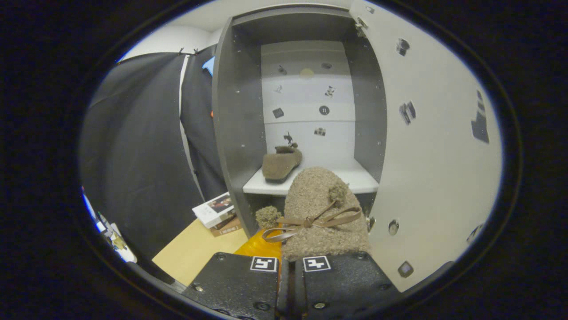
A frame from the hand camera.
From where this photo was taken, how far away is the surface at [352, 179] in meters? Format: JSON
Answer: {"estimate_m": 0.34}
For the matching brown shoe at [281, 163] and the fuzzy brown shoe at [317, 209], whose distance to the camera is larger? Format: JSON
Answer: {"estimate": "matching brown shoe"}
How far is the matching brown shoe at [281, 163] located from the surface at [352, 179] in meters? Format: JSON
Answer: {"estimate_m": 0.19}
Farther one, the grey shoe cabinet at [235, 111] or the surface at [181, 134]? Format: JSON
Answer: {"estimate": "surface at [181, 134]"}
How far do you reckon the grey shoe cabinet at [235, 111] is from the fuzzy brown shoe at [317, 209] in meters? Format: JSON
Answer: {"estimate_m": 0.32}
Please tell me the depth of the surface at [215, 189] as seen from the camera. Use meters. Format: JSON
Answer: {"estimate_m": 0.91}
